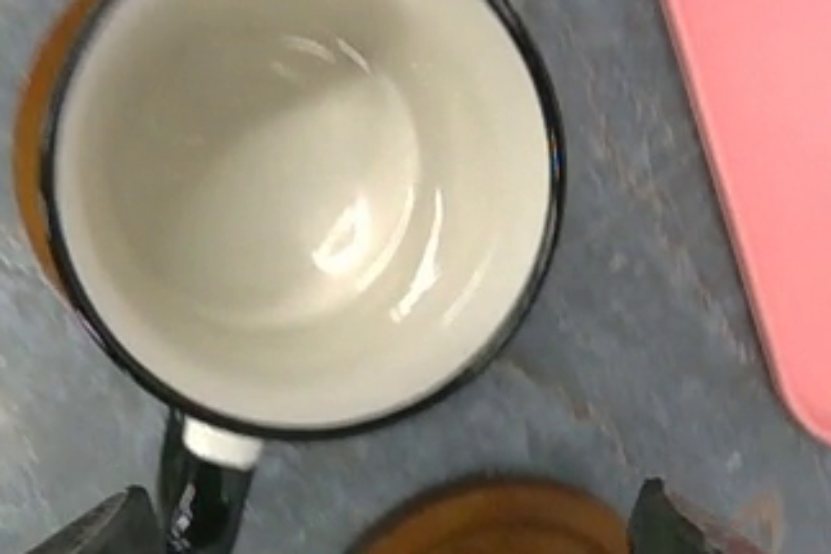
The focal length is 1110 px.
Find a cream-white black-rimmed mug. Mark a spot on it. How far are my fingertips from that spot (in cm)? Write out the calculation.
Where the fingertips would meet: at (395, 513), depth ≈ 15.0 cm
Cream-white black-rimmed mug: at (303, 139), depth ≈ 27.6 cm
Ahead = object depth − fingertip depth = 27.6 − 15.0 = 12.6 cm
Right of the fingertips ≈ -2.4 cm
Down from the fingertips ≈ -7.9 cm
Distance = √(ahead² + right² + down²) = √(12.6² + (-2.4)² + (-7.9)²) = 15.1 cm
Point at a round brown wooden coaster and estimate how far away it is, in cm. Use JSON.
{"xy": [483, 537], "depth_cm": 30.7}
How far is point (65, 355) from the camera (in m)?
0.283
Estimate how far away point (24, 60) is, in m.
0.266
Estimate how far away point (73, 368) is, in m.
0.284
